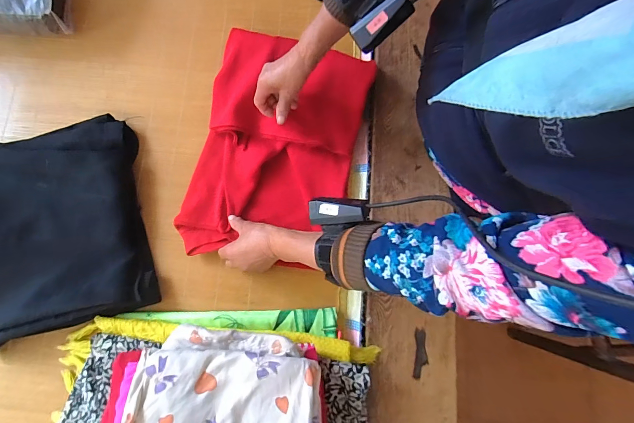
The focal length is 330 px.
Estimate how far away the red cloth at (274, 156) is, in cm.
54.5
